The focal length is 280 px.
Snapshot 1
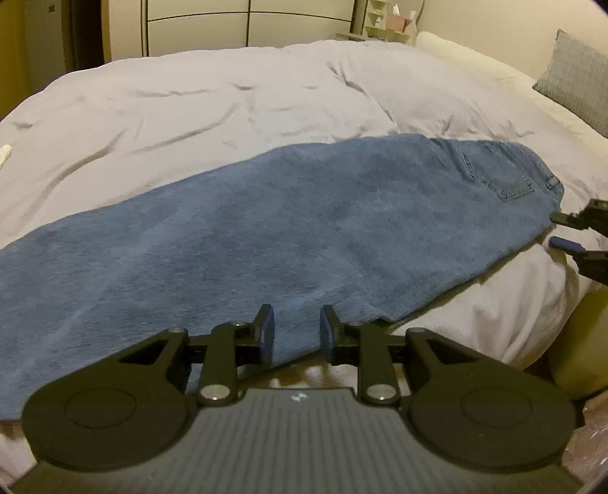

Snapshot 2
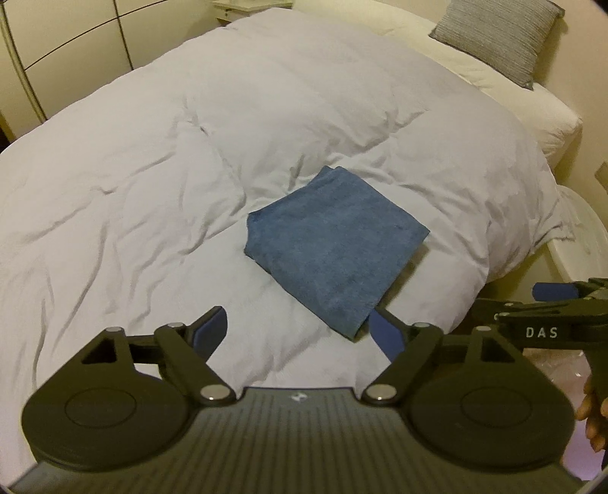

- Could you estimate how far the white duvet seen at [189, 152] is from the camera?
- about 634 mm
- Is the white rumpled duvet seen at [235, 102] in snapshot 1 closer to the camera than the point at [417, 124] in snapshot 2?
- yes
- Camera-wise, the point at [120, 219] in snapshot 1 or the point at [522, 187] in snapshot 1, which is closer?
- the point at [120, 219] in snapshot 1
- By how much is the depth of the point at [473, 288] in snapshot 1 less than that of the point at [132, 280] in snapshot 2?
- 243 mm
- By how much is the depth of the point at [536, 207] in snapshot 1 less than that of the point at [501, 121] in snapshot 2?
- 281 mm
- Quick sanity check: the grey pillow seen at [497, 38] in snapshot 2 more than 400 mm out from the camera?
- yes
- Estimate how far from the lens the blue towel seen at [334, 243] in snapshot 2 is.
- about 479 mm
